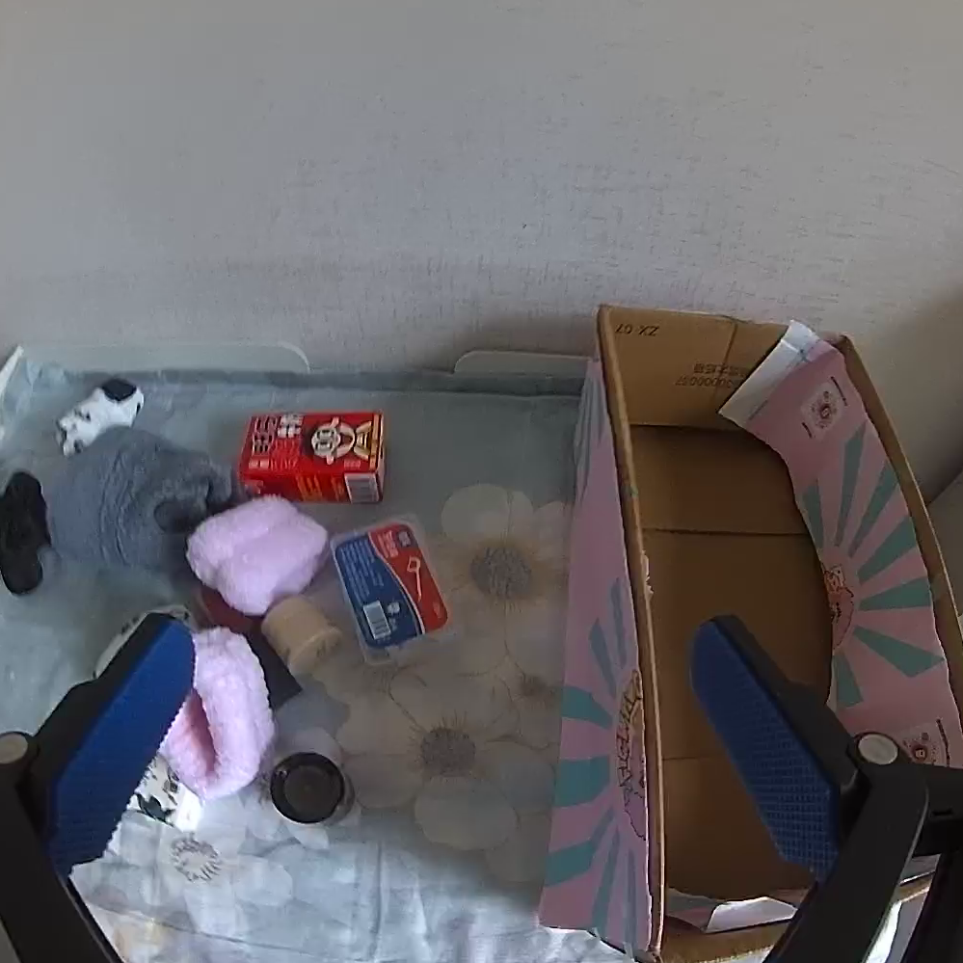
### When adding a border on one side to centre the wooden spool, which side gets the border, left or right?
left

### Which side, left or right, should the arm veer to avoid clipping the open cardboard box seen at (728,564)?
left

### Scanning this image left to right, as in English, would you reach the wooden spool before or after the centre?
before

